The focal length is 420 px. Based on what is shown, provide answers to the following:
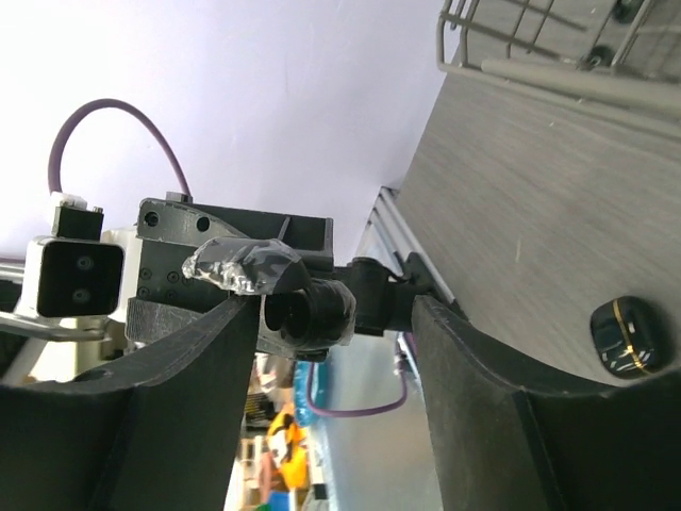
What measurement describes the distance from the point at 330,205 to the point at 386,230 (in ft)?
0.418

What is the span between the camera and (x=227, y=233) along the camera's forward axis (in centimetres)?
19.3

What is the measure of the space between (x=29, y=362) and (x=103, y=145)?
4265 mm

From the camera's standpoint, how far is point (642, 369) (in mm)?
261

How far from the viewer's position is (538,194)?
1.301 ft

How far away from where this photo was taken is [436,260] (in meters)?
0.555

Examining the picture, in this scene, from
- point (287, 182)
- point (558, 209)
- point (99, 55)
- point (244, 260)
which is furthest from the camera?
point (287, 182)

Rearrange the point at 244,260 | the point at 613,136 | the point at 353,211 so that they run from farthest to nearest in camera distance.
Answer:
the point at 353,211 > the point at 613,136 > the point at 244,260

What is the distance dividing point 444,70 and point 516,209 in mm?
191

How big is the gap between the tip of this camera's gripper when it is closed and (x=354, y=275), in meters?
0.325

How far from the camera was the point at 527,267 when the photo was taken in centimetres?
39.5

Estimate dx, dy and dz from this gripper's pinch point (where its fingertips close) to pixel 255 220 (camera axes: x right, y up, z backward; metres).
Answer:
(-0.043, 0.036, -0.071)

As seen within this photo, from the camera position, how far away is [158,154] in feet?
2.210

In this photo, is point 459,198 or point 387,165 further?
point 387,165

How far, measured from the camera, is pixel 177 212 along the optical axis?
0.207 m

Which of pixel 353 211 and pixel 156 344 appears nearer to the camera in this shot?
pixel 156 344

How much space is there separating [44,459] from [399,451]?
57.6cm

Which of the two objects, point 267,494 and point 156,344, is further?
point 267,494

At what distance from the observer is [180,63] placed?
60.9 cm

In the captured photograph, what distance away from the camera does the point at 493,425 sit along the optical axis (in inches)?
2.73

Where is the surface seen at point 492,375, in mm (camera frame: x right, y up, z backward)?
(27, -22, -76)

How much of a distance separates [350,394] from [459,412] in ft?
2.339

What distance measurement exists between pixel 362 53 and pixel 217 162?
0.960 feet

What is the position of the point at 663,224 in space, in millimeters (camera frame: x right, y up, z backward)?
(219, 21, -281)

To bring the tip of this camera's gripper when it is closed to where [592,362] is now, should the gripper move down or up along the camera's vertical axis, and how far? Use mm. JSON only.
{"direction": "down", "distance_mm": 64}

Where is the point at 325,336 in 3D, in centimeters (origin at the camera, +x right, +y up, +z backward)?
(-0.6, -2.7, -13.9)

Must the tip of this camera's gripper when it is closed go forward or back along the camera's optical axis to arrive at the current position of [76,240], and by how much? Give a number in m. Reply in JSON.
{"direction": "forward", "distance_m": 0.074}
